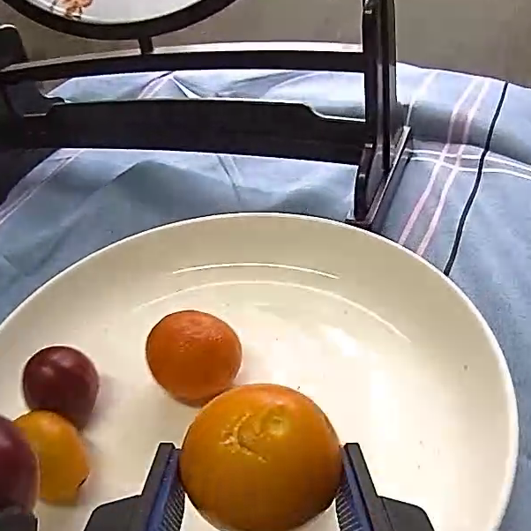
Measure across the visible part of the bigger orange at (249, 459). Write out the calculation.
True span ≈ 3.3 cm
Edge pixels: (180, 459), (340, 459)
Span in pixels = 340 - 180 = 160 px
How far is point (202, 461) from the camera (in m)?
0.11
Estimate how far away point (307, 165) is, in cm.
41.0
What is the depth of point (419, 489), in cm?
20.7
